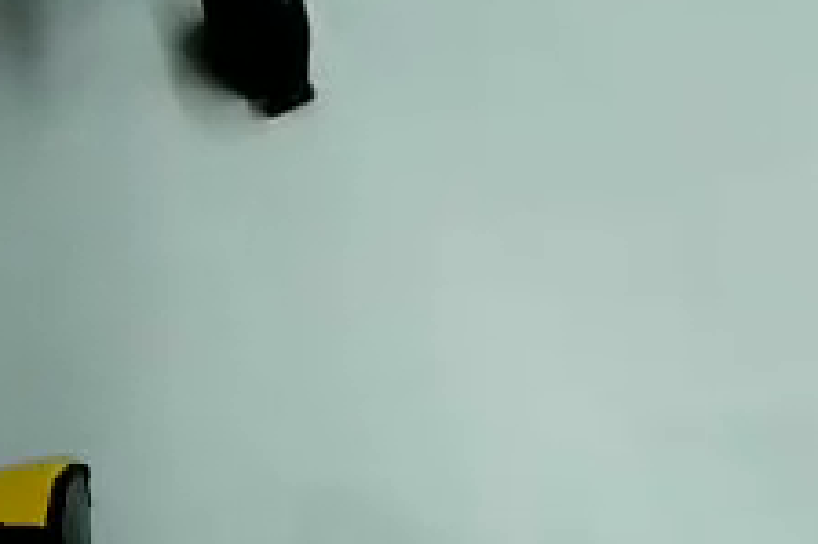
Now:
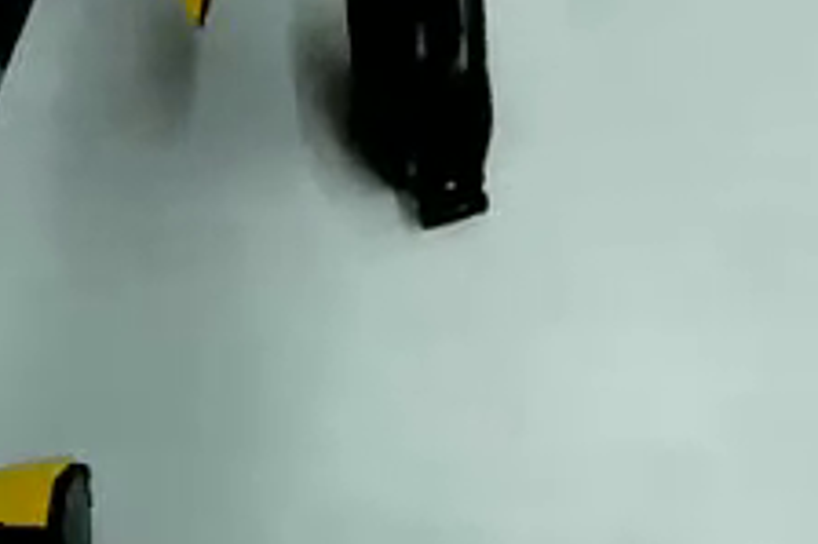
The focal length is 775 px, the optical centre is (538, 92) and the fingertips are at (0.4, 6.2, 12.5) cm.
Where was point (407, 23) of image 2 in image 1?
out of view
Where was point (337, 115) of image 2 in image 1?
[196, 54]
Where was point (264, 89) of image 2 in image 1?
[140, 57]
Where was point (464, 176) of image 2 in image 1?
[296, 78]
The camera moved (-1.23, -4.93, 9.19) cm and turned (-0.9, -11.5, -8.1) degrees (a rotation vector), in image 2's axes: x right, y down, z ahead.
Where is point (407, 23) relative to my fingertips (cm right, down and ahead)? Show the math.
Match in image 1: out of view, so can't triangulate
Depth by eye ≈ 25.0 cm
Right of the camera = (x - centre x) · depth / focal length = (407 - 538) · 25.0 / 775 = -4.2 cm
Down from the camera = (y - centre y) · depth / focal length = (23 - 92) · 25.0 / 775 = -2.2 cm
From the fingertips = (right, down, depth) - fingertips = (-4.2, -2.2, 25.0) - (0.4, 6.2, 12.5) = (-4.6, -8.4, 12.5) cm
Between the fingers? no
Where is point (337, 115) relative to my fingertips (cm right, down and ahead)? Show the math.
Match in image 1: (196, 54)
Lens distortion: significant, but it mostly cancels in the depth
Corrected for the turn = (196, 54) rotated by (0.9, 11.5, 8.1) degrees = (377, 10)
Shift in y = 10 - 115 = -105 px
Pixels from centre = 10 - 92 = -82 px
Depth = (focal length · move down - pixels from centre · move ahead) / shift = (775 · (-4.93) - (-82) · 9.19) / (-105) = (-3820.75 - (-753.58)) / (-105) = -3067.17 / (-105) = 29.2 cm
Right of the camera = (x - centre x) · depth / focal length = (337 - 538) · 29.2 / 775 = -7.6 cm
Down from the camera = (y - centre y) · depth / focal length = (115 - 92) · 29.2 / 775 = 0.9 cm
From the fingertips = (right, down, depth) - fingertips = (-7.6, 0.9, 29.2) - (0.4, 6.2, 12.5) = (-8.0, -5.3, 16.7) cm
Between the fingers? no
